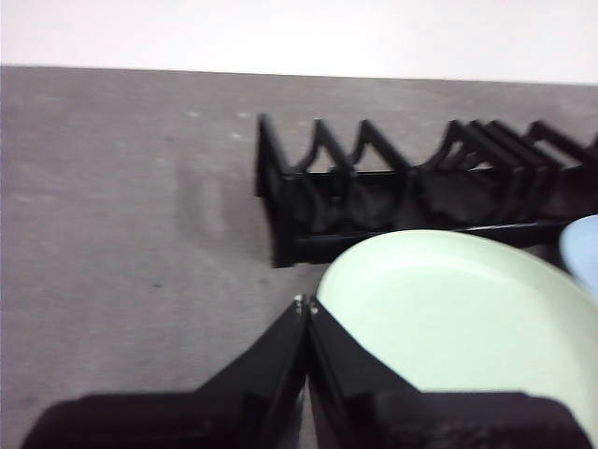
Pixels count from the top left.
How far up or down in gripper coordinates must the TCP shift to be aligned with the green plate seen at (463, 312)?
Shift 93 millimeters down.
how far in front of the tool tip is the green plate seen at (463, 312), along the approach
It's 148 millimeters.
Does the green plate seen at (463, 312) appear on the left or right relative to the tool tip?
Right, as far as I can tell.
